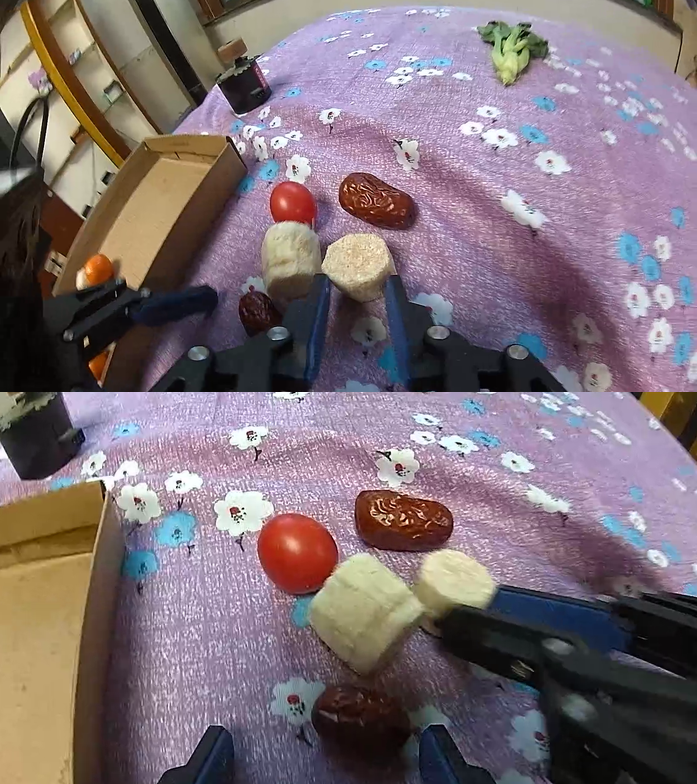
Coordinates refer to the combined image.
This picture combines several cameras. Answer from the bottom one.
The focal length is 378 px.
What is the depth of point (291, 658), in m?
0.140
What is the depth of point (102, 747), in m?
0.112
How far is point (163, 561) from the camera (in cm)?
16.1
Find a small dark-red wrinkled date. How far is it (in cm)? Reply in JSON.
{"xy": [358, 723], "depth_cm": 11.4}
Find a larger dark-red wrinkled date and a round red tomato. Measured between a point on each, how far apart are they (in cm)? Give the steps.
Larger dark-red wrinkled date: at (402, 519), depth ≈ 15.0 cm
Round red tomato: at (296, 552), depth ≈ 13.6 cm
Gap in the image plane ≈ 4.6 cm
Depth gap = 15.0 - 13.6 = 1.4 cm
Distance = √(gap in the image plane² + depth gap²) = √(4.6² + 1.4²) = 4.8 cm
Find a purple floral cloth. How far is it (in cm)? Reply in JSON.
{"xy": [527, 436], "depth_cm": 23.8}
